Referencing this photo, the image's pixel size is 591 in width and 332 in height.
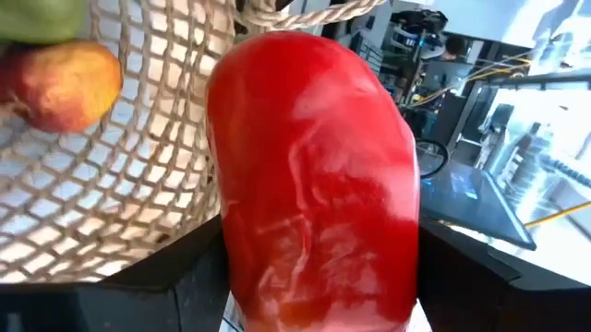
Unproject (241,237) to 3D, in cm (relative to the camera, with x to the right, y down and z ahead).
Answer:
(-1.4, 1.8, 8.1)

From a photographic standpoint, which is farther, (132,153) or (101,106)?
(132,153)

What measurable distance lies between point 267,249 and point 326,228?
16 mm

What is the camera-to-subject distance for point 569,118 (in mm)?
3522

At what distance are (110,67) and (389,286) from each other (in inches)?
10.82

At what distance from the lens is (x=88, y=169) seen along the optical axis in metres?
0.291

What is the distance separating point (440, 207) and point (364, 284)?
0.786m

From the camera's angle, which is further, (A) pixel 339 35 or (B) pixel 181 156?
(A) pixel 339 35

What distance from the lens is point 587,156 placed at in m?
3.483

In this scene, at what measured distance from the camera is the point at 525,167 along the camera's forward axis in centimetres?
388.3

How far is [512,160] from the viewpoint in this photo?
3952mm

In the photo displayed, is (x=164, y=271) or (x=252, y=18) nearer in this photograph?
(x=164, y=271)

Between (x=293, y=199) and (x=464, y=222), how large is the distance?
776mm

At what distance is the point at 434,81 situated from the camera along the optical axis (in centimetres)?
357.1

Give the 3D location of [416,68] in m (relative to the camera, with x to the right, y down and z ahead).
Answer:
(1.427, -1.165, 3.431)

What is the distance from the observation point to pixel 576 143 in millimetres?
3522

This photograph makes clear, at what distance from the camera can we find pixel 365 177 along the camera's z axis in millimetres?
78
